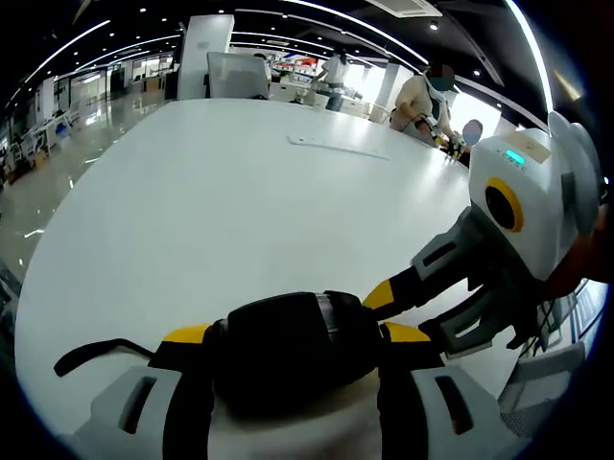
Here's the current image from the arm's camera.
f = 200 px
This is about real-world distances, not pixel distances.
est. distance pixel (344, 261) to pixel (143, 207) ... 10.0 in
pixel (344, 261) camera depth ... 8.5 in
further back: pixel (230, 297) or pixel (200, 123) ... pixel (200, 123)
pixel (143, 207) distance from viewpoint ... 7.6 in
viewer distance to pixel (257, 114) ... 22.6 in
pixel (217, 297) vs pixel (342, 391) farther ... pixel (217, 297)
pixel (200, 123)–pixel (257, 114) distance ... 8.2 in
